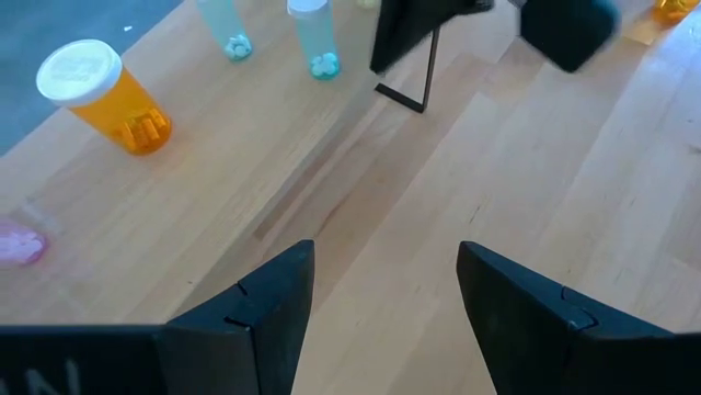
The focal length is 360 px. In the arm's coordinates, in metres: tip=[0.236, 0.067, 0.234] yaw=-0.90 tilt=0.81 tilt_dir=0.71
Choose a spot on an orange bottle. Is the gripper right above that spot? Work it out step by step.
Orange bottle: pixel (104, 99)
Where the gripper would land: (377, 337)
Offset right in the picture ≈ -0.163 m
Offset up in the picture ≈ 0.115 m
Picture right, in the arm's axes = (cos(yaw), sin(yaw)) = (cos(-0.90), sin(-0.90)) = (0.622, -0.783)
Picture up, in the arm's axes = (-sin(yaw), cos(yaw)) = (0.783, 0.622)
Move = offset right × picture right + offset up × picture up = -0.163 × (0.622, -0.783) + 0.115 × (0.783, 0.622) = (-0.011, 0.199) m
Target = tip + move = (0.236, 0.067) + (-0.011, 0.199) = (0.225, 0.266) m
Length of the move = √((-0.011)² + 0.199²) = 0.199 m
Lined up (within 0.02 m)? 0.199 ≥ 0.02, so no
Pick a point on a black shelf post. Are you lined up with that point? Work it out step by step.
Black shelf post: pixel (429, 72)
Where the gripper would land: (377, 337)
Offset right in the picture ≈ 0.060 m
Offset up in the picture ≈ 0.249 m
Picture right, in the arm's axes = (cos(yaw), sin(yaw)) = (cos(-0.90), sin(-0.90)) = (0.622, -0.783)
Picture up, in the arm's axes = (-sin(yaw), cos(yaw)) = (0.783, 0.622)
Move = offset right × picture right + offset up × picture up = 0.060 × (0.622, -0.783) + 0.249 × (0.783, 0.622) = (0.232, 0.108) m
Target = tip + move = (0.236, 0.067) + (0.232, 0.108) = (0.468, 0.175) m
Length of the move = √(0.232² + 0.108²) = 0.256 m
Lined up (within 0.02 m)? 0.256 ≥ 0.02, so no
